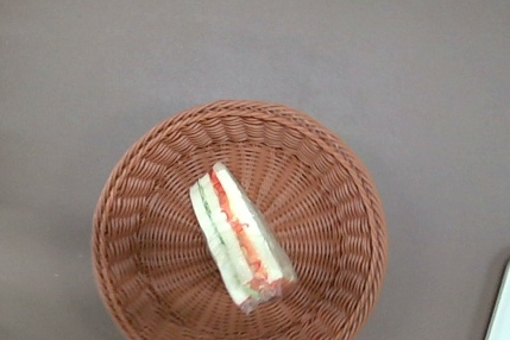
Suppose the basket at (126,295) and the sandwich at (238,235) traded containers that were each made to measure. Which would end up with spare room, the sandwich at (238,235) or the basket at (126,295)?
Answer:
The sandwich.
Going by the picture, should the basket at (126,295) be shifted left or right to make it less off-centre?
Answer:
Right.
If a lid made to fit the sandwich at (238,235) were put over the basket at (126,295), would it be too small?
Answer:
Yes.
